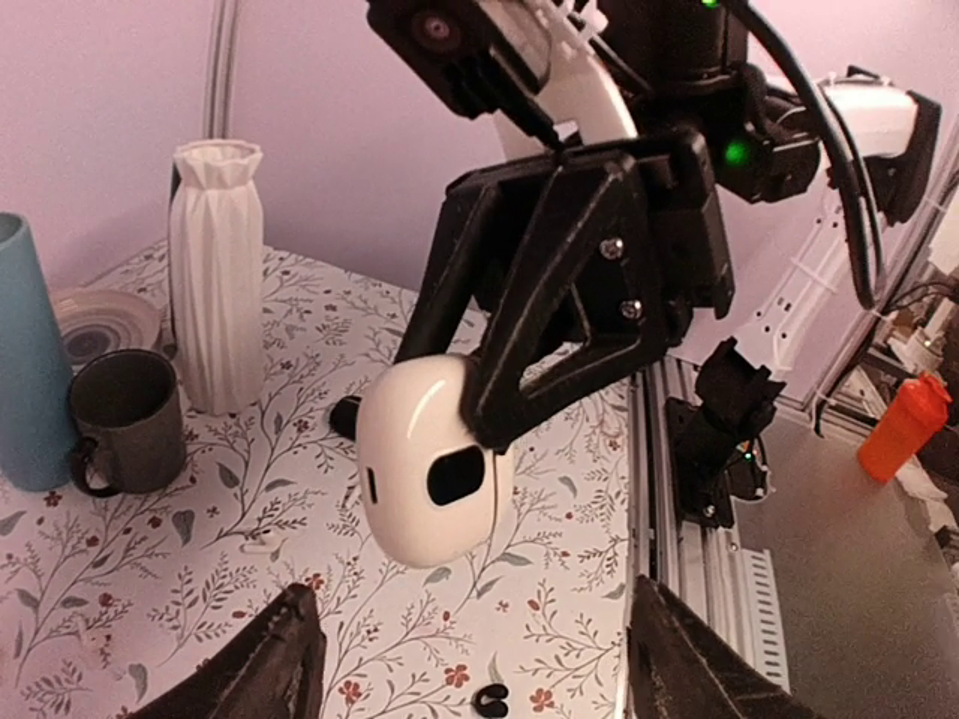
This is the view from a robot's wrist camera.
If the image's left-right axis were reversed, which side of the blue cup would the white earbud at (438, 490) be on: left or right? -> Left
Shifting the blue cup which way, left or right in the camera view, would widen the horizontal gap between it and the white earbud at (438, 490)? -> Left
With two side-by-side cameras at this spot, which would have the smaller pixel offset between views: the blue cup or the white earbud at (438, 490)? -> The blue cup
